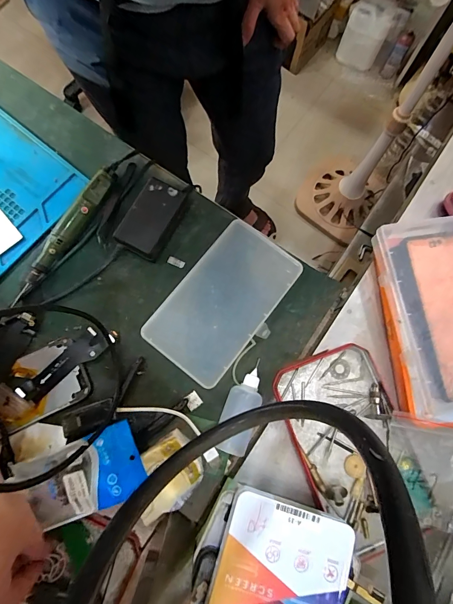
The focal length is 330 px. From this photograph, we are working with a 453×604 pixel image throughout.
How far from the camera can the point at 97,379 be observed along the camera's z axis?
35.4cm

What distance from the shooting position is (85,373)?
35.4 cm

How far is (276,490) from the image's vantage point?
12.52 inches

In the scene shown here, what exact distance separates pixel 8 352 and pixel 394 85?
5.172ft

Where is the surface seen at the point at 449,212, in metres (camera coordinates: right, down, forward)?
(0.248, -0.100, 0.370)

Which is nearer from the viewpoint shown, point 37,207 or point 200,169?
point 37,207

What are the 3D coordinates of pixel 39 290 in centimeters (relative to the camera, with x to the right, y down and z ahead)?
(-21.0, -1.3, 37.4)

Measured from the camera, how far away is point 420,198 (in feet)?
1.271

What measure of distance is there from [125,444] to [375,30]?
60.87 inches

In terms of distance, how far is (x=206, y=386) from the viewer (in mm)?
342

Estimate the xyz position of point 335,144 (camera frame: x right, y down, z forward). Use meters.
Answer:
(0.411, -0.593, 1.251)

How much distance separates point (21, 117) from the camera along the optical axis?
16.52 inches

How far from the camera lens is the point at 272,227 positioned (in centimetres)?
116.9

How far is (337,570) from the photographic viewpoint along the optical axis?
0.258 meters

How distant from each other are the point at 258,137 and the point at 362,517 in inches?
25.41

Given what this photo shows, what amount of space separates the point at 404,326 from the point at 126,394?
288 mm

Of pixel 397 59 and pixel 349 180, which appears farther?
pixel 397 59

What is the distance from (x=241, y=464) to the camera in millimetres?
322

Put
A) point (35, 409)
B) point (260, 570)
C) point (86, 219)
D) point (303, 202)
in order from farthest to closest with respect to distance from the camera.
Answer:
point (303, 202) → point (86, 219) → point (35, 409) → point (260, 570)

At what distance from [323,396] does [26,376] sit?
1.022ft

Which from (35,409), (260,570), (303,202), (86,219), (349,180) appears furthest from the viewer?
(303,202)

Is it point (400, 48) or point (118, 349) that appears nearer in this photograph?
point (118, 349)

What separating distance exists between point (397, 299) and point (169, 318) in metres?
0.232
